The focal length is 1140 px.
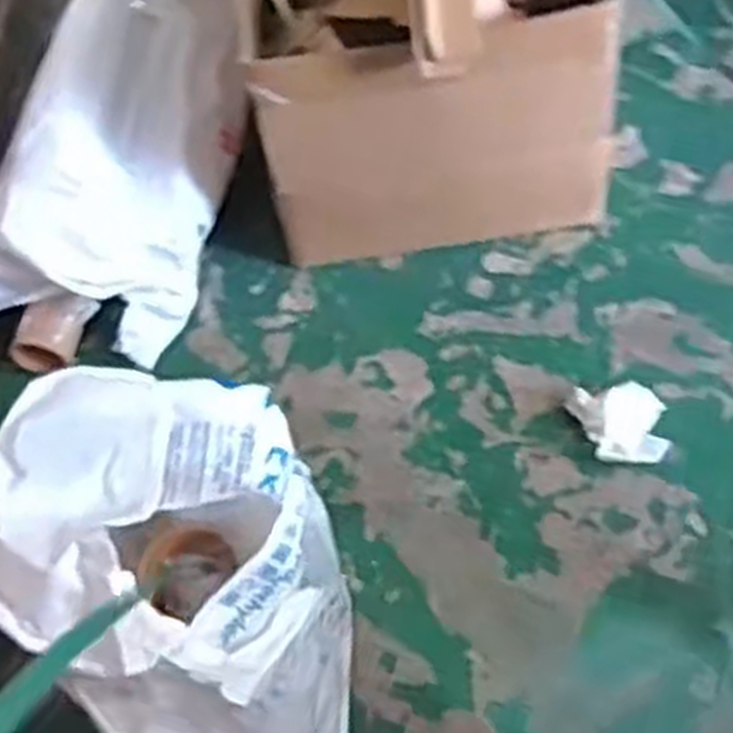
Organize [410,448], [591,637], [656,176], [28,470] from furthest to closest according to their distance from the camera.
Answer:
1. [656,176]
2. [410,448]
3. [591,637]
4. [28,470]

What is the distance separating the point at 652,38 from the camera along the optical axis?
69.86 inches

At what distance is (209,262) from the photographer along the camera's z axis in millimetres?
1622

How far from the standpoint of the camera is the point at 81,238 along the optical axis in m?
1.54

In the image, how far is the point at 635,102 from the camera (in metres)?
1.74

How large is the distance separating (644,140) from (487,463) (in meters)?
0.57

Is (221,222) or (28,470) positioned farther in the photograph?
(221,222)

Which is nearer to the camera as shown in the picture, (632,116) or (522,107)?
(522,107)

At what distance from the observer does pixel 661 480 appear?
1417mm

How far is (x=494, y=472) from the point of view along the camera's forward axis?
1452 mm

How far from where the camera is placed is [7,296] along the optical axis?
1.55 meters

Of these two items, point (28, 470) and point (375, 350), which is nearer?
point (28, 470)

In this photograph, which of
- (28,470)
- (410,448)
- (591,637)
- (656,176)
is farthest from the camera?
(656,176)

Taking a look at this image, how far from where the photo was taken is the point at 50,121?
151.4cm

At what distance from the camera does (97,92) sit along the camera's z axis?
1.58m

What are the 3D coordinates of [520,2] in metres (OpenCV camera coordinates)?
(0.202, -0.475, 1.516)

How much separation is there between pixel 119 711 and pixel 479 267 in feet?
2.79

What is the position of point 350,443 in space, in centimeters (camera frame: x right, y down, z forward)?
(-2.1, 10.1, 149.9)

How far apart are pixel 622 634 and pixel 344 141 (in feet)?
2.23

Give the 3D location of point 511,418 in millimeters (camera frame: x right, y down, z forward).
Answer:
(191, 69, 1488)

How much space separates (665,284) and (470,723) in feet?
2.15

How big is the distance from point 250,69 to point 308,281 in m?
0.36

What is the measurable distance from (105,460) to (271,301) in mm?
699
